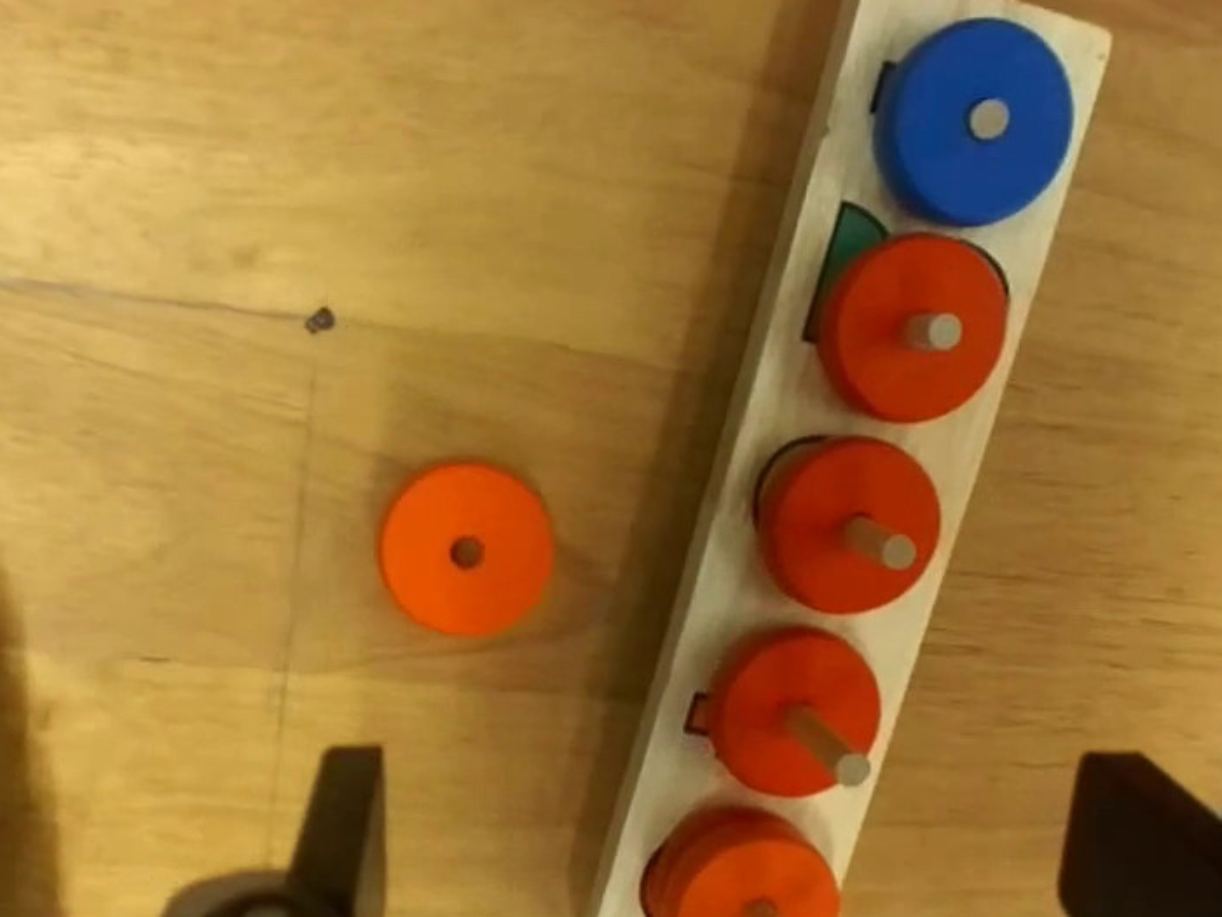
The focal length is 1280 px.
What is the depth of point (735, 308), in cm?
27.4
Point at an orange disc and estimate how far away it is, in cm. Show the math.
Location: (465, 545)
Opposite edges: (379, 549), (552, 549)
Span in pixels = 552 - 379 = 173 px
Real span: about 3.7 cm
Depth = focal length * real span / span in pixels = 1280 * 3.7 / 173 = 27.4 cm
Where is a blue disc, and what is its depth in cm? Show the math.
Location: (969, 158)
Opposite edges: (877, 122), (1072, 122)
Span in pixels = 1072 - 877 = 195 px
Real span: about 3.7 cm
Depth = focal length * real span / span in pixels = 1280 * 3.7 / 195 = 24.3 cm
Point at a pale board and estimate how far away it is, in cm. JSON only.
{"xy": [730, 603], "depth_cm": 27.7}
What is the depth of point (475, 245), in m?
0.265
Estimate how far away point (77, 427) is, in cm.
26.6
